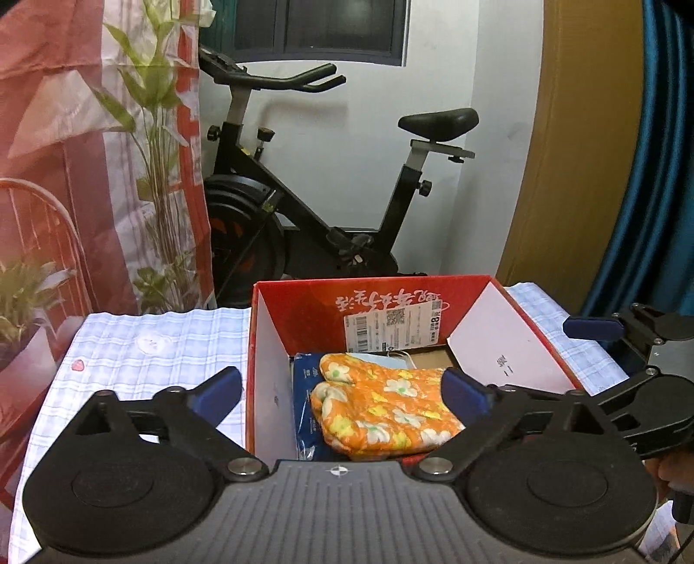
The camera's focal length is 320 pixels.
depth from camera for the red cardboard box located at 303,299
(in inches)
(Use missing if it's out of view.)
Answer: I'd estimate 14.6 inches.
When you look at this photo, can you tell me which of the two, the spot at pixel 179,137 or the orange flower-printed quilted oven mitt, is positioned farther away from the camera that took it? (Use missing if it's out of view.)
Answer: It's the spot at pixel 179,137.
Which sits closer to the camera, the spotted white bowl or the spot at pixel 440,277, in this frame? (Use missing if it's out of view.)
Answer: missing
